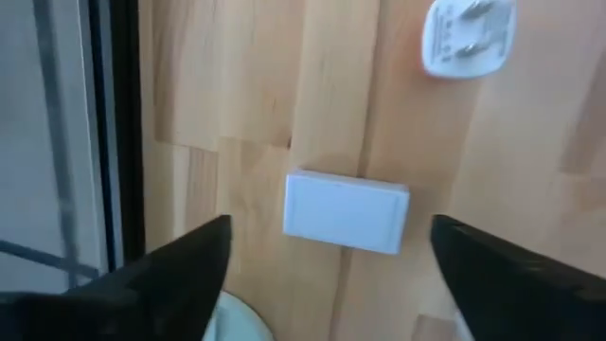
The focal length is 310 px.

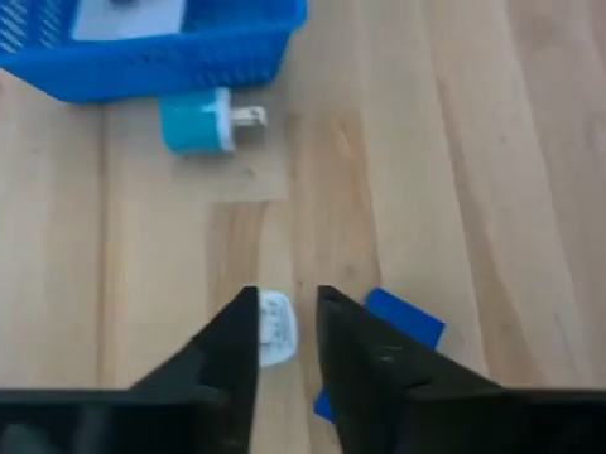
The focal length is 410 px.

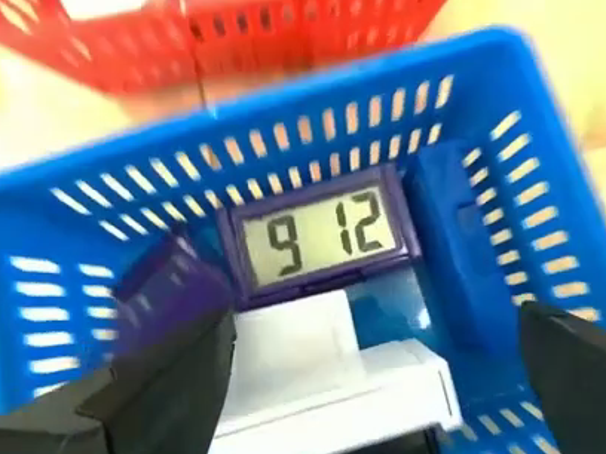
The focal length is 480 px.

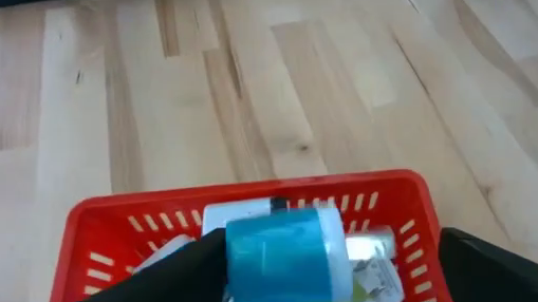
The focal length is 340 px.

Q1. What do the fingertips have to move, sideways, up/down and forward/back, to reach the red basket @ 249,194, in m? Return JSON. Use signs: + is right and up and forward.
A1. {"right_m": -0.033, "up_m": 0.001, "forward_m": 0.036}

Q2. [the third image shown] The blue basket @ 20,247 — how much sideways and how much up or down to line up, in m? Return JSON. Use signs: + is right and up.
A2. {"right_m": -0.092, "up_m": 0.010}

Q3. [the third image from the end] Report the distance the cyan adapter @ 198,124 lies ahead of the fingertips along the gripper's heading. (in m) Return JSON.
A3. {"result_m": 0.106}

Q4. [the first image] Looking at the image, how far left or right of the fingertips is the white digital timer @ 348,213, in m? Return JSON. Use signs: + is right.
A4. {"right_m": 0.012}

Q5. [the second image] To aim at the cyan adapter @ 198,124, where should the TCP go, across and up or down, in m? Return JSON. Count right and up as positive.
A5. {"right_m": -0.036, "up_m": 0.036}

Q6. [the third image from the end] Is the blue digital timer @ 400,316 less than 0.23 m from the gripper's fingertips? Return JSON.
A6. {"result": true}

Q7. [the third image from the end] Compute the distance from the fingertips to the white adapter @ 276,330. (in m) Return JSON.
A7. {"result_m": 0.064}

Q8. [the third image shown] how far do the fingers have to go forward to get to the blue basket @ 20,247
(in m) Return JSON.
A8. {"result_m": 0.019}

